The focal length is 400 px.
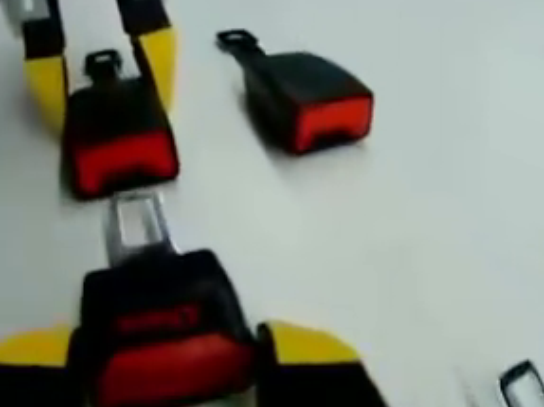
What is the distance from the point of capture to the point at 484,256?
0.543ft

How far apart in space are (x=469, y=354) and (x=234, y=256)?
10.3 cm

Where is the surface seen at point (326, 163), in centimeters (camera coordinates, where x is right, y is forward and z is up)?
(2.8, 20.0, 1.9)

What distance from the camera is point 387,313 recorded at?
0.472ft

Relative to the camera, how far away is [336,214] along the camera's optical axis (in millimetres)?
177

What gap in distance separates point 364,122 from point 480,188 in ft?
0.25

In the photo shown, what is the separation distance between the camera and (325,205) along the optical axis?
18.0cm

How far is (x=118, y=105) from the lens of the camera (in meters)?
0.18

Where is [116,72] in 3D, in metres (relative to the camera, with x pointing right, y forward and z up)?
(-0.102, 0.243, 0.088)

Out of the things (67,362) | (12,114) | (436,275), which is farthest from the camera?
(12,114)

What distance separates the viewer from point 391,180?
19.6cm

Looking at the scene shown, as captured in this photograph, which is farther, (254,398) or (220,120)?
(220,120)

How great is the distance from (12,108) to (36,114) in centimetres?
2.5

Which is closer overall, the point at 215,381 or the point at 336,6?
the point at 215,381

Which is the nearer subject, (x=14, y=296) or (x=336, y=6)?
(x=14, y=296)

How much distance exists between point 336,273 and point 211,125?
0.11 metres

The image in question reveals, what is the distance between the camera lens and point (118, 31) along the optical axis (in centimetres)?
31.2

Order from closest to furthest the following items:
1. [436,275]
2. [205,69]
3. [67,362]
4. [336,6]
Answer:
[67,362] < [436,275] < [205,69] < [336,6]

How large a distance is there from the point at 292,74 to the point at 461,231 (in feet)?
0.38

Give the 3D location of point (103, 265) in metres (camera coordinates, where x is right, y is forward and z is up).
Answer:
(-0.065, 0.145, -0.026)

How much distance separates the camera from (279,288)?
148 mm

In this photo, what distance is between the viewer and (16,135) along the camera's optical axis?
0.649 feet

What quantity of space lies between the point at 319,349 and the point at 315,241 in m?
0.07
